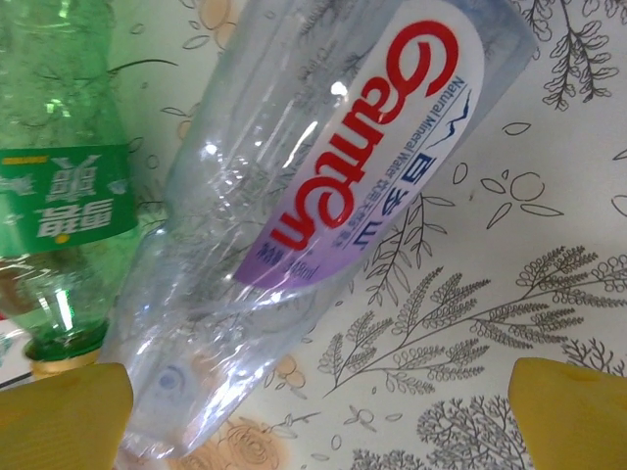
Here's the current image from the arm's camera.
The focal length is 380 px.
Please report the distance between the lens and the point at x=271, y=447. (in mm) It's roughly 167 mm from the lens.
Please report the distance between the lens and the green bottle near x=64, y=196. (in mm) It's roughly 117 mm from the lens.
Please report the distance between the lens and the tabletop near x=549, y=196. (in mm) It's roughly 101 mm from the lens.
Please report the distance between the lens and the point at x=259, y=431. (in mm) It's roughly 167 mm from the lens.
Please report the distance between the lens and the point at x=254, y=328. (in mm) It's roughly 118 mm from the lens.
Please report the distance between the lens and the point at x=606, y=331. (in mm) It's roughly 104 mm from the lens.
